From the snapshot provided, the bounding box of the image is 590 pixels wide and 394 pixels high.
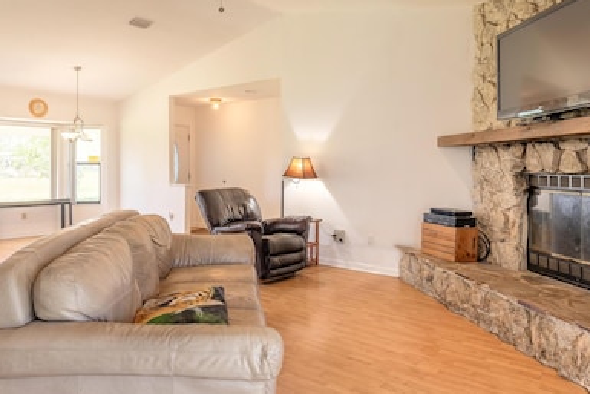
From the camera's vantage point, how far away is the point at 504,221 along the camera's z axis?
4.18 meters

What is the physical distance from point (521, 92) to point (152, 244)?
3.11 m

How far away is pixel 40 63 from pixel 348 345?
5580 mm

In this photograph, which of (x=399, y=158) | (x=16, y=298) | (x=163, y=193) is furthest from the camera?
(x=163, y=193)

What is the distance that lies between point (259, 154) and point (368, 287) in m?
3.68

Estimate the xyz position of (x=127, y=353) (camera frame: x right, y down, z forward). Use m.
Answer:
(-0.55, 0.51, 1.40)

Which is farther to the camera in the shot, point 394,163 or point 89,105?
point 89,105

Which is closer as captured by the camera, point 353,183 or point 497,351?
point 497,351

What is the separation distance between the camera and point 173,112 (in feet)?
23.6

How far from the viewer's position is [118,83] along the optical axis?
6893mm

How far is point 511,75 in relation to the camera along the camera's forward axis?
12.3ft

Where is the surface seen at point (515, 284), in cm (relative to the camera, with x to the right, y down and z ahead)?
(165, 65, 357)

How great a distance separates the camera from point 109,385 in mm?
1421

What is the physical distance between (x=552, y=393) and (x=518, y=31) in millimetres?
2637

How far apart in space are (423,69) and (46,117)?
610 cm

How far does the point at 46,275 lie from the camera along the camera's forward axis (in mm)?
1486

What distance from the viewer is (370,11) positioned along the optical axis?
16.0ft

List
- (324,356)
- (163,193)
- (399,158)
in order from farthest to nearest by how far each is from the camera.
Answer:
(163,193), (399,158), (324,356)

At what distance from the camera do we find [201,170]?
8426 millimetres

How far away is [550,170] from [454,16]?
1844 millimetres

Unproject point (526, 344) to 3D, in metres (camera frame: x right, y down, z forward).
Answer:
(1.47, 0.94, 3.07)

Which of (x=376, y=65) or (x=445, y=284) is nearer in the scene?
(x=445, y=284)

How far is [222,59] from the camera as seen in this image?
6.07 metres
